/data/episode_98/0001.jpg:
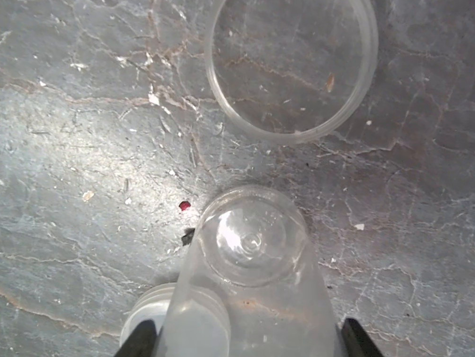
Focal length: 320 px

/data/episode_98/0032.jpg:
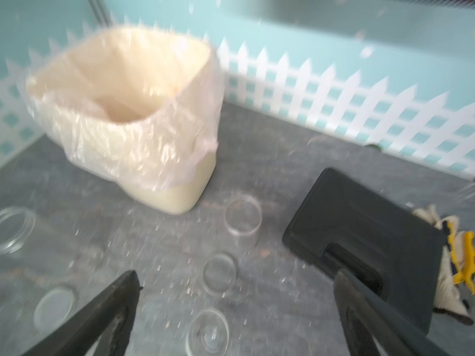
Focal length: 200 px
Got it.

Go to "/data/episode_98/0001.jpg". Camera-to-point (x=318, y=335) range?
0.088 m

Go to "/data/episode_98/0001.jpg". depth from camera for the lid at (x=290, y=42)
0.127 m

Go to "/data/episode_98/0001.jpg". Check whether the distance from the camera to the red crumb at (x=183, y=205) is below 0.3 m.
Yes

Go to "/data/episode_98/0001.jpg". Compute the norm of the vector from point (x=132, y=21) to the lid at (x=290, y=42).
0.065 m

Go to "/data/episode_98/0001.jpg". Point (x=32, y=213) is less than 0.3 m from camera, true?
Yes

